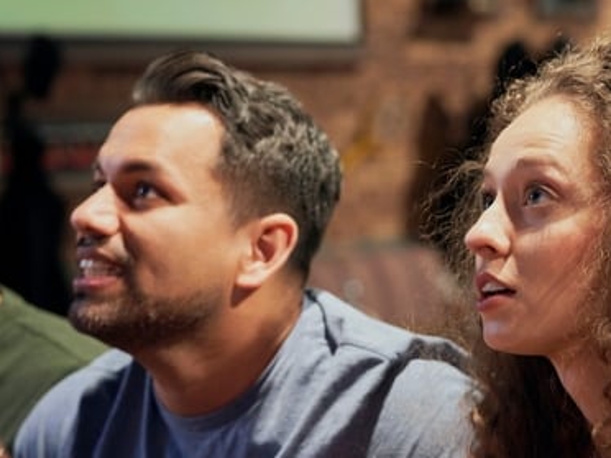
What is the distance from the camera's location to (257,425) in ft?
7.87

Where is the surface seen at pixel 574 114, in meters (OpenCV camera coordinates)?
(0.29, -0.12, 2.01)

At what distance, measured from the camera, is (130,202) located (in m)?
2.56

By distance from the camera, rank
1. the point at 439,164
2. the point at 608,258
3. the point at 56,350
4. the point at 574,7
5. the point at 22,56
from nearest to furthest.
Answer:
1. the point at 608,258
2. the point at 439,164
3. the point at 56,350
4. the point at 22,56
5. the point at 574,7

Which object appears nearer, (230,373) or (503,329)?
(503,329)

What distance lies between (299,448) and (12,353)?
0.78 metres

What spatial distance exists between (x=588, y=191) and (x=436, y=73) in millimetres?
5475

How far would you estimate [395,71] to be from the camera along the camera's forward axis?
285 inches

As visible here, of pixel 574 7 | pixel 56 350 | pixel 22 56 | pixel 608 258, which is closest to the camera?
pixel 608 258

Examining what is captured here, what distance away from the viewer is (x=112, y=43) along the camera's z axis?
248 inches

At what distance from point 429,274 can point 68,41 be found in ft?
5.12

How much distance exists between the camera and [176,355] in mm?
2459

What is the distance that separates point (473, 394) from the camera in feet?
7.05

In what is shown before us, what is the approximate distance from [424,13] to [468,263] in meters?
5.18

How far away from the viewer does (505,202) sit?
6.55 ft

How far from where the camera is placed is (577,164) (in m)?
1.97

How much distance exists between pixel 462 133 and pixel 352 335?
4998mm

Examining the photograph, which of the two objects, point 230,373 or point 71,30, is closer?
point 230,373

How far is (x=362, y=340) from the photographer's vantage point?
243 centimetres

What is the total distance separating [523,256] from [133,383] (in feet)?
2.69

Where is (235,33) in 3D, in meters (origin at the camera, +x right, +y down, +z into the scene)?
(-0.25, -0.71, 6.76)

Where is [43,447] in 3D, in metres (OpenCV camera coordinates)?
(-0.36, 0.30, 2.60)

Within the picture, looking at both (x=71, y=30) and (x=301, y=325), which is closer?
(x=301, y=325)
